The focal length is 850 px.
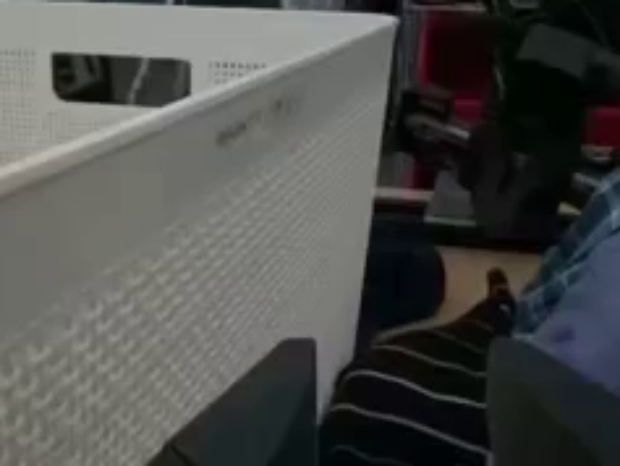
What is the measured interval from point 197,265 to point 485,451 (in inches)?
7.89

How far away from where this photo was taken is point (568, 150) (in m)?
0.548

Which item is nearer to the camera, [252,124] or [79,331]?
[79,331]

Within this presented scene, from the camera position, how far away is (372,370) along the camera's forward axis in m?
0.373

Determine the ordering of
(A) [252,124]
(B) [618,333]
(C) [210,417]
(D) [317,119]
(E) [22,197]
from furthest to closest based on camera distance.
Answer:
(B) [618,333]
(D) [317,119]
(A) [252,124]
(E) [22,197]
(C) [210,417]

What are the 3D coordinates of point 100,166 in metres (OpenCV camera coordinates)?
(-0.031, -0.010, 0.126)

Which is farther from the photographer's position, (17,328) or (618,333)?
(618,333)

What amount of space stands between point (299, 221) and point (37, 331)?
143 mm

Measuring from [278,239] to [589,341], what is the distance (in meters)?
0.162

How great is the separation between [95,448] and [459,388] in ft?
0.778

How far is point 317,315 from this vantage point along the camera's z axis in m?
0.314

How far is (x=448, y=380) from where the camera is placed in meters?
0.363

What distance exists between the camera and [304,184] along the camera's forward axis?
0.820ft

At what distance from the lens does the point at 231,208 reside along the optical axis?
186mm

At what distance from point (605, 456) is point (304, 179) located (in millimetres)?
180

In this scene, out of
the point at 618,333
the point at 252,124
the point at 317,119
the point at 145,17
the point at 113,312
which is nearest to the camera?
the point at 113,312

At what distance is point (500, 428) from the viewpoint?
0.103 metres

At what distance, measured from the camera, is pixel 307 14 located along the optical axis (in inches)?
15.78

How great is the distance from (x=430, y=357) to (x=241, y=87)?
0.230m

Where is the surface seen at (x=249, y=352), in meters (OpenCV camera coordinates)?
(-0.016, 0.032, 0.227)

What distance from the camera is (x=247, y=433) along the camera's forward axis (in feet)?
0.257

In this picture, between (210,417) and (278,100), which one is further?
(278,100)

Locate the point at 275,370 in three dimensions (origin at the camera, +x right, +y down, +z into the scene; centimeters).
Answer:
(-0.4, 1.5, 9.3)
